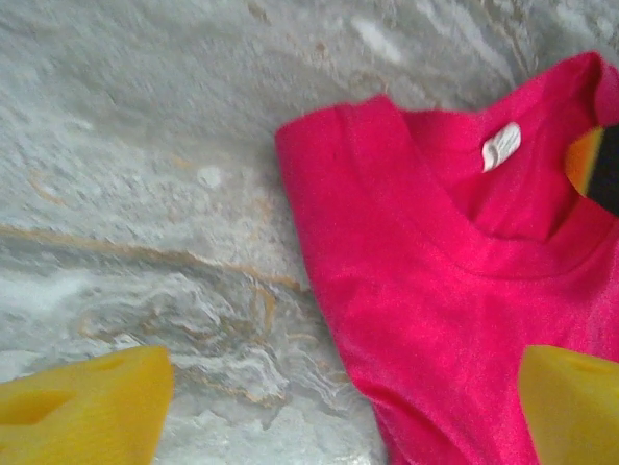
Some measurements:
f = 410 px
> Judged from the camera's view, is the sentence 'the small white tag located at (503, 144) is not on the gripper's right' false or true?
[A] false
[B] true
A
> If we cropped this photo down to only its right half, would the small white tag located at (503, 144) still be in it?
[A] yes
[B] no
A
